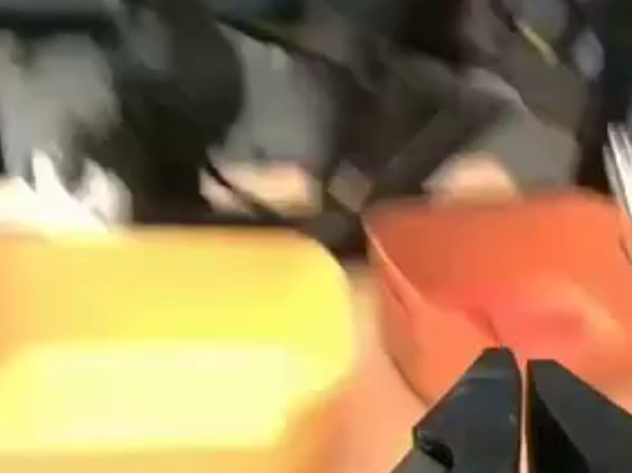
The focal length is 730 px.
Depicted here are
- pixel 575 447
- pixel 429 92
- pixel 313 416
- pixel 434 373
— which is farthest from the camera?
pixel 429 92

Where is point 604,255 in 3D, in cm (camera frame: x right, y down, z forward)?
(22.1, 1.4, 52.8)

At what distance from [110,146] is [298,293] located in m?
0.155

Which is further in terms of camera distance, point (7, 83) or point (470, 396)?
point (7, 83)

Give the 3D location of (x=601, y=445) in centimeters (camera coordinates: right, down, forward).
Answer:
(3.0, 2.2, 7.0)

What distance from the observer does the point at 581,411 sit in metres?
0.079

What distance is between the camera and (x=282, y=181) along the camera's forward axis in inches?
27.17

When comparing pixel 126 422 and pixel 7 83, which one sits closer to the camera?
pixel 126 422

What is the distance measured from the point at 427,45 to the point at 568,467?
0.487 m

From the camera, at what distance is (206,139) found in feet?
1.721

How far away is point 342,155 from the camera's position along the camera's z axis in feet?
1.896

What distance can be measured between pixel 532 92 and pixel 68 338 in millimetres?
370

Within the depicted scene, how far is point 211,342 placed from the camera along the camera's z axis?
1.563ft

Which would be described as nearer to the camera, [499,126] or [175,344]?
[175,344]

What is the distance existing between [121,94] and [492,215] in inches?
9.97

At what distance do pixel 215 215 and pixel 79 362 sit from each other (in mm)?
150

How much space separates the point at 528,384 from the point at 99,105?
44.3cm

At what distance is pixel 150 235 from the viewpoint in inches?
17.82

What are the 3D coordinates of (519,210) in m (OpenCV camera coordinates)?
(0.147, -0.019, 0.508)

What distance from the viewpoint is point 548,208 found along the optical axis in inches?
20.21

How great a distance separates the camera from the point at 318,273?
0.468m

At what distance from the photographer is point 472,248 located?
1.660ft

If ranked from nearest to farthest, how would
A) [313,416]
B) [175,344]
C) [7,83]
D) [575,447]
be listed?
[575,447], [313,416], [175,344], [7,83]
